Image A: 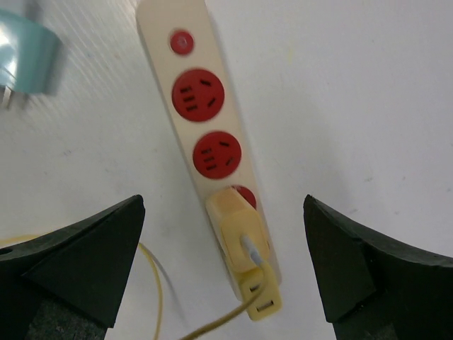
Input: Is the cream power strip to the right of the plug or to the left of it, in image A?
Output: right
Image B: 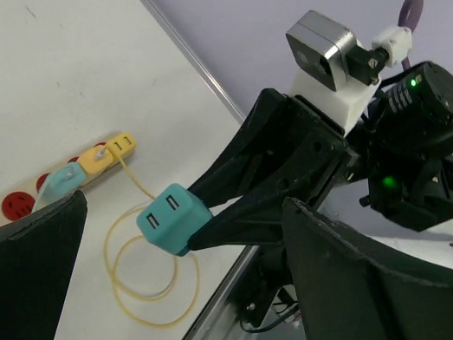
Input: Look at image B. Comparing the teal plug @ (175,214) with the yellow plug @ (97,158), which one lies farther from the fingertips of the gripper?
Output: yellow plug
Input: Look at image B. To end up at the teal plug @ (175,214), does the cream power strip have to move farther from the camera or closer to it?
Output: closer
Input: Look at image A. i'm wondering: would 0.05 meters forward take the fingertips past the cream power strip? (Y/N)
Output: N
